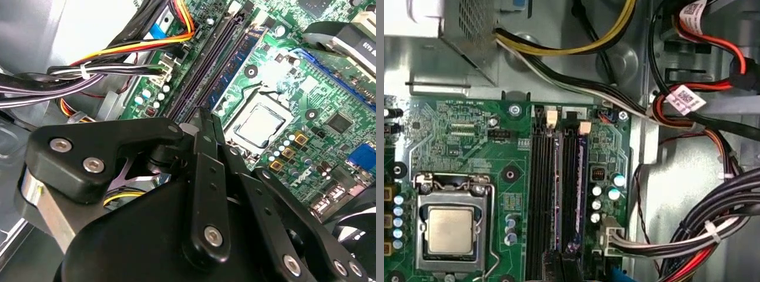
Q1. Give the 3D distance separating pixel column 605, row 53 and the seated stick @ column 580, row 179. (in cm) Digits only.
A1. 8.9

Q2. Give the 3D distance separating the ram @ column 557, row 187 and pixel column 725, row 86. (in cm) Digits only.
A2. 11.4

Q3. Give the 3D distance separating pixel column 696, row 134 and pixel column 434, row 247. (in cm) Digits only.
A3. 19.9

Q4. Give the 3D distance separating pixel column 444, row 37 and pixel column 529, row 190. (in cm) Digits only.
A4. 15.4

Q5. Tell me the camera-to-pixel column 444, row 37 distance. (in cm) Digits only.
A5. 8.0

